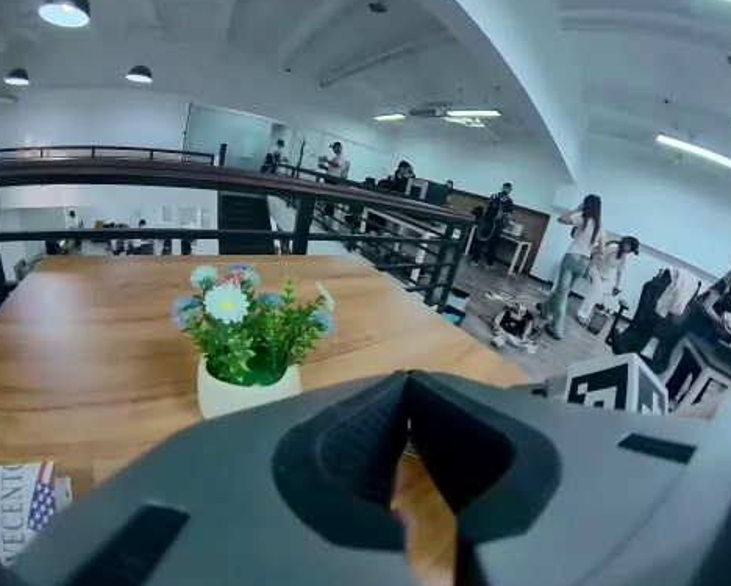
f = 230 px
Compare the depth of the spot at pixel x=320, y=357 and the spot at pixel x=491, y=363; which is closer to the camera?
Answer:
spot at pixel x=320, y=357
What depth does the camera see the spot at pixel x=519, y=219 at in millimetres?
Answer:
4072
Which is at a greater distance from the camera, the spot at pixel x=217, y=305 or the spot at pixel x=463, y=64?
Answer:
spot at pixel x=463, y=64
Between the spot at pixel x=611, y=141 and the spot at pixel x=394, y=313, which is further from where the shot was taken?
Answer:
spot at pixel x=611, y=141
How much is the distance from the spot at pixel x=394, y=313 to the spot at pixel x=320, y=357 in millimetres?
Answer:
242
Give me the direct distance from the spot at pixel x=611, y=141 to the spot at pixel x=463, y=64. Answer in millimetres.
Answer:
2999
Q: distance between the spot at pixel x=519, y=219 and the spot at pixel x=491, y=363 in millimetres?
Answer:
4907
